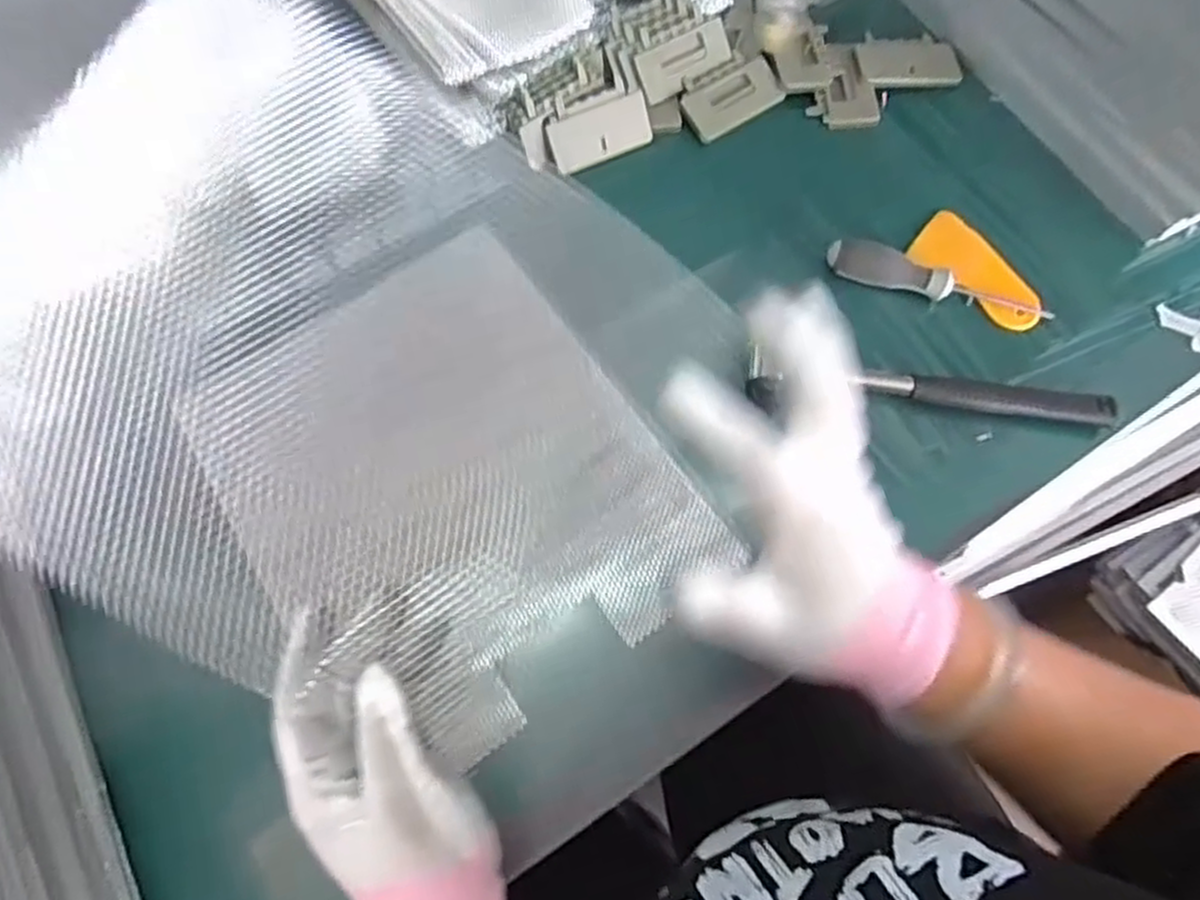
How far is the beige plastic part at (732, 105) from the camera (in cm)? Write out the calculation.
Edges: (685, 121), (772, 70)
True span ≈ 8.4 cm
Span in the image = √((772 − 685)² + (121 − 70)²) = 101 px
Focal length ≈ 730 px
Distance from the camera = focal length × true span ÷ span in the image = 730 × 8.4 ÷ 101 = 60.7 cm
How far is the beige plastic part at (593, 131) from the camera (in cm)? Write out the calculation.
Edges: (550, 149), (648, 114)
True span ≈ 8.6 cm
Span in the image = √((648 − 550)² + (149 − 114)²) = 104 px
Distance from the camera = focal length × true span ÷ span in the image = 730 × 8.6 ÷ 104 = 60.4 cm
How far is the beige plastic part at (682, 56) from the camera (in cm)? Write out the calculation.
Edges: (639, 82), (728, 40)
True span ≈ 8.3 cm
Span in the image = √((728 − 639)² + (82 − 40)²) = 98 px
Distance from the camera = focal length × true span ÷ span in the image = 730 × 8.3 ÷ 98 = 61.8 cm
